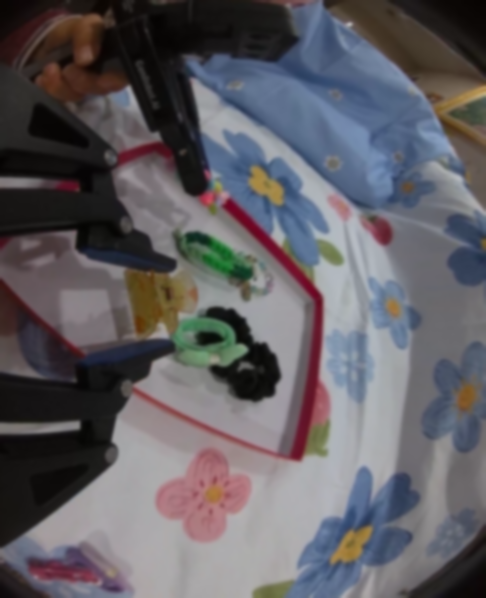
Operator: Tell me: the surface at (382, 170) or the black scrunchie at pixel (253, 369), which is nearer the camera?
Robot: The black scrunchie at pixel (253, 369).
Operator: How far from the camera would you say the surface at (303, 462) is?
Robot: 0.185 m.
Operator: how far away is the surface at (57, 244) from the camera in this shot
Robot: 0.127 m.
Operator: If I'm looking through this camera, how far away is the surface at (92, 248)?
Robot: 0.065 m.
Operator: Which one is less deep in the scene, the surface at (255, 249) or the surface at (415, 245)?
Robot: The surface at (255, 249).
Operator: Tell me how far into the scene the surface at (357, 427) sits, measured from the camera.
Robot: 0.242 m.
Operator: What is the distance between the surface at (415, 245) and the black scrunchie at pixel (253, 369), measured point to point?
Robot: 0.485 m.
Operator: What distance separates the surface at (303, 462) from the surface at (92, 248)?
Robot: 0.247 m.
